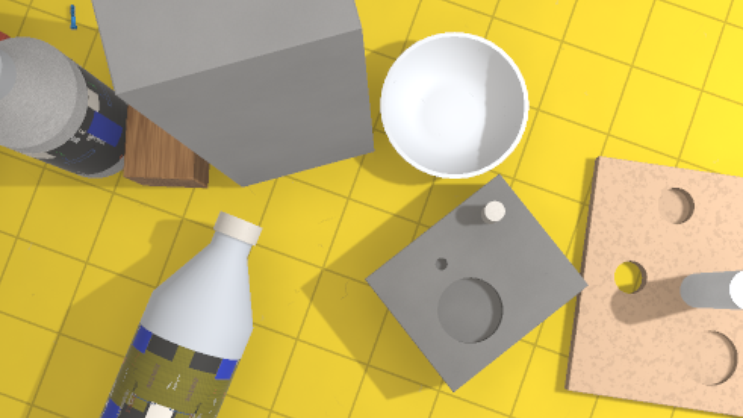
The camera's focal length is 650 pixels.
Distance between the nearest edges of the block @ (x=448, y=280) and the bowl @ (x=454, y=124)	0.6 centimetres
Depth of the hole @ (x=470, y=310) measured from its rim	0.6 centimetres
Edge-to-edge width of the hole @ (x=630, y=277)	2.4 centimetres
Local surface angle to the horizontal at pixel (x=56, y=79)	54°
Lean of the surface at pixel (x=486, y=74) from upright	45°
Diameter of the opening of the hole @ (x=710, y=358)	3.9 centimetres
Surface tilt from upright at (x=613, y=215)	90°
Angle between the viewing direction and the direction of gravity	8°
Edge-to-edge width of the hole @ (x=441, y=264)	0.8 centimetres
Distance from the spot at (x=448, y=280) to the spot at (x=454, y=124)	12.2 centimetres
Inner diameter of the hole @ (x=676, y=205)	2.6 centimetres
